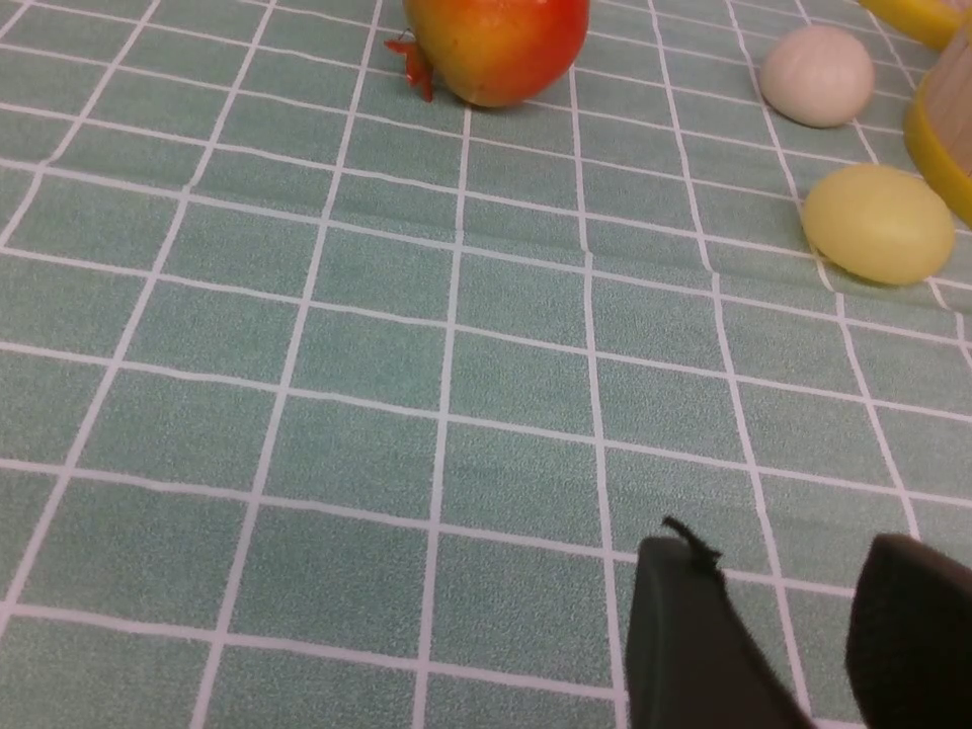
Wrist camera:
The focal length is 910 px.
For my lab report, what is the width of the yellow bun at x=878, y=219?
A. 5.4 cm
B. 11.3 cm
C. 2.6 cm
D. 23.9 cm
A. 5.4 cm
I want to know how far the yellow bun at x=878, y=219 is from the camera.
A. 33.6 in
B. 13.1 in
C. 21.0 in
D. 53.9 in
B. 13.1 in
